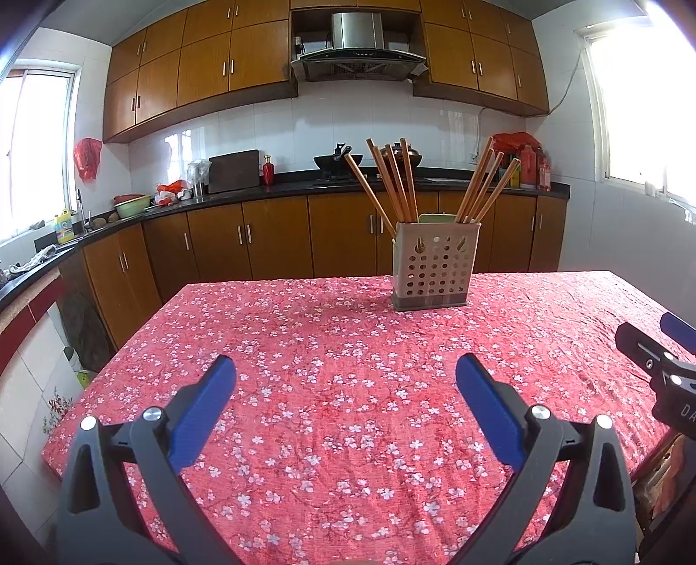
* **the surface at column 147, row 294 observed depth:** 4.7 ft
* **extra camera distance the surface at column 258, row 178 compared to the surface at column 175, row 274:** 0.9 ft
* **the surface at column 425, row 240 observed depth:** 1.2 ft
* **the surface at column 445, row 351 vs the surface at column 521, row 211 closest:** The surface at column 445, row 351
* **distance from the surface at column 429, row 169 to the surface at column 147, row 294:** 7.4 ft
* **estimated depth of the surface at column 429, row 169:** 6.2 ft
